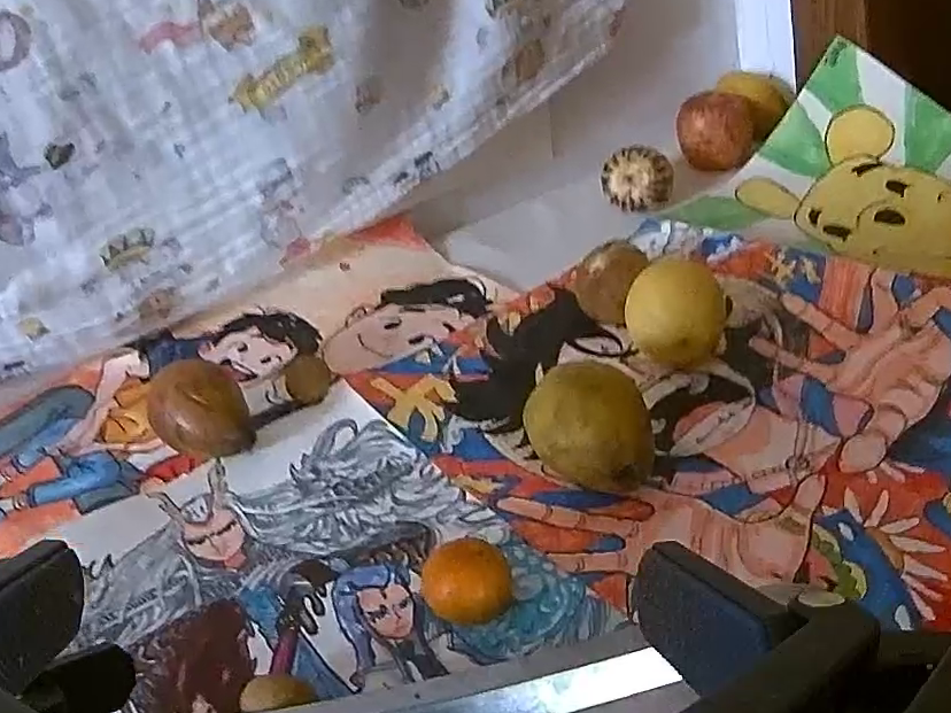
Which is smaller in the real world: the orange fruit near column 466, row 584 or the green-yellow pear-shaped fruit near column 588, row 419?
The orange fruit.
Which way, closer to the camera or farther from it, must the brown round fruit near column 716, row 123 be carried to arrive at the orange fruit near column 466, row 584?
Closer.
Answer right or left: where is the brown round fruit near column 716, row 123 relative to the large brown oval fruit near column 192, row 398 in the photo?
Right.
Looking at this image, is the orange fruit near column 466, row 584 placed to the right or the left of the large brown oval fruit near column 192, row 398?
Right.
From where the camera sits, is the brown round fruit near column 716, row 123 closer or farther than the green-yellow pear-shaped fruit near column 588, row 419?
Farther.
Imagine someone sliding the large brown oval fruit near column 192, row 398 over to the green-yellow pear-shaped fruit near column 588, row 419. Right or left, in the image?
Right.
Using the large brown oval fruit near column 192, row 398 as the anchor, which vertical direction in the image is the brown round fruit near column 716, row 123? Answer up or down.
Up.
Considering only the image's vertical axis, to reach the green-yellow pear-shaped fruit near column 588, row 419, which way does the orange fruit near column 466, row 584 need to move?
Up.
